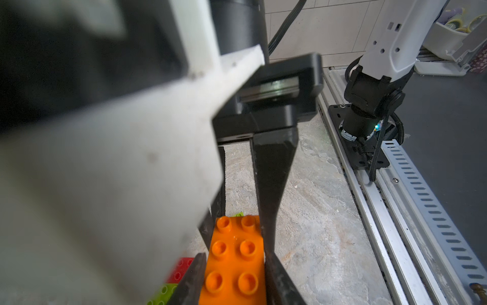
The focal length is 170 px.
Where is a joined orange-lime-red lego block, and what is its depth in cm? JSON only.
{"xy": [234, 285], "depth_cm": 7.8}
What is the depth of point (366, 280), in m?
0.253
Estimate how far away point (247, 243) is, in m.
0.089
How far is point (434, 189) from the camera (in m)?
0.322
